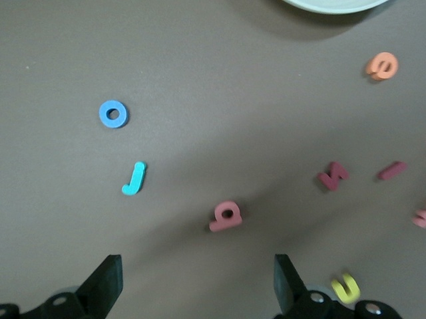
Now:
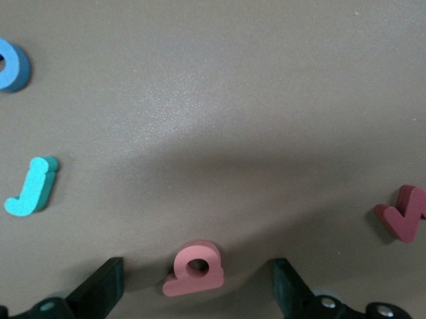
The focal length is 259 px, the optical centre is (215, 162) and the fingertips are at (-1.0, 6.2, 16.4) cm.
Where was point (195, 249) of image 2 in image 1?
[225, 204]
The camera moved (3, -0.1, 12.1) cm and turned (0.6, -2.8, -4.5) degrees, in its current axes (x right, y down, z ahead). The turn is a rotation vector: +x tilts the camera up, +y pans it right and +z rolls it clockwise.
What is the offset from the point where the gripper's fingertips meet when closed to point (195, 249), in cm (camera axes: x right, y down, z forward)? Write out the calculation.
In image 1: (225, 204)
Lens distortion: small
Corrected for the turn = (225, 204) rotated by (-0.6, 2.8, 4.5) degrees = (234, 208)
Shift in y = 208 − 249 = -41 px
Pixels from centre = 208 − 162 = 46 px
Depth = (focal length × move down − pixels from centre × move ahead) ÷ shift = (259 × (-0.1) − 46 × 12.1) ÷ (-41) = (-25.9 − 556.6) ÷ (-41) = -582.5 ÷ (-41) = 14.2 cm
Right of the camera = (x − centre x) × depth ÷ focal length = (195 − 215) × 14.2 ÷ 259 = -1.1 cm
Down from the camera = (y − centre y) × depth ÷ focal length = (249 − 162) × 14.2 ÷ 259 = 4.8 cm
From the fingertips = (right, down, depth) − fingertips = (-1.1, 4.8, 14.2) − (-1.0, 6.2, 16.4) = (-0.1, -1.4, -2.2) cm
Between the fingers? maybe
